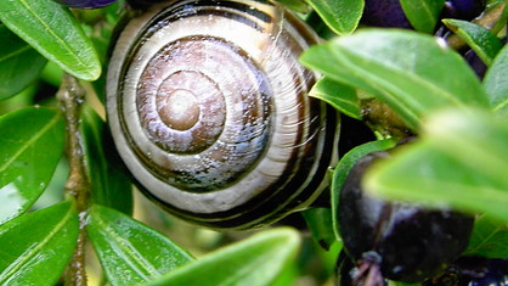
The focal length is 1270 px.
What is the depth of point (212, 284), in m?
0.096
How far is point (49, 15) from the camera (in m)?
0.123
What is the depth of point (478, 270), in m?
0.115
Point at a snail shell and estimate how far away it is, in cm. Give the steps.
Position in the image: (219, 108)
Edges: (153, 11), (289, 211)
Span in pixels = sqrt((289 - 153)^2 + (211 - 11)^2) = 242 px
Physical span ≈ 2.4 cm
Depth = focal length * physical span / span in pixels = 1270 * 2.4 / 242 = 12.6 cm
